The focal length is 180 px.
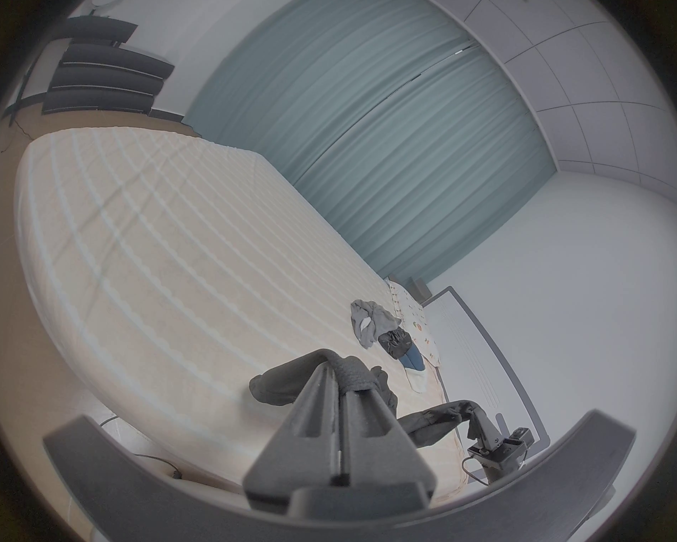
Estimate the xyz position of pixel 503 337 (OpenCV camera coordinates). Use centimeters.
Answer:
(107.1, 43.4, 90.4)

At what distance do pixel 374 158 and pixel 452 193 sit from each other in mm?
813

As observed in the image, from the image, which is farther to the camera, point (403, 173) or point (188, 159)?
point (403, 173)

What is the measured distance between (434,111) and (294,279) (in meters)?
1.837

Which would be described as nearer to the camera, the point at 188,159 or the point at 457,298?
the point at 188,159

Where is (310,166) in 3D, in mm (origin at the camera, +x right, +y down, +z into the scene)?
(-247, -931, 1502)

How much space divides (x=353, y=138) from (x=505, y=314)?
182.2 cm

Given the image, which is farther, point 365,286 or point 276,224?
point 365,286

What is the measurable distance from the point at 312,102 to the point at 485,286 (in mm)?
2172

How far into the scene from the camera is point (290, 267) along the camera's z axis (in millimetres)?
617

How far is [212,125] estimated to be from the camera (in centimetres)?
134.0

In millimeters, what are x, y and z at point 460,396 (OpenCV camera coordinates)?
(741, 759, 849)

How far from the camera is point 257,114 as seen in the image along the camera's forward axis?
1301 mm

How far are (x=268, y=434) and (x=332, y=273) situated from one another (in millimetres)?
683

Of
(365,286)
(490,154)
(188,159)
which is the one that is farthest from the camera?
(490,154)

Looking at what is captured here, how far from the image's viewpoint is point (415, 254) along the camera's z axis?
1793 mm

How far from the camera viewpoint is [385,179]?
1.505m

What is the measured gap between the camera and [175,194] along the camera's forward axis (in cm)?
37.5

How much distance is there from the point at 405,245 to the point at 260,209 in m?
1.443

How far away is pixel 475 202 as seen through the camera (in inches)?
58.87

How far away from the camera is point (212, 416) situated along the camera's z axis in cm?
19.4

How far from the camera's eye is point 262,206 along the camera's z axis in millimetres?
732

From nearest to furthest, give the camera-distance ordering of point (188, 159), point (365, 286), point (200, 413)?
point (200, 413), point (188, 159), point (365, 286)
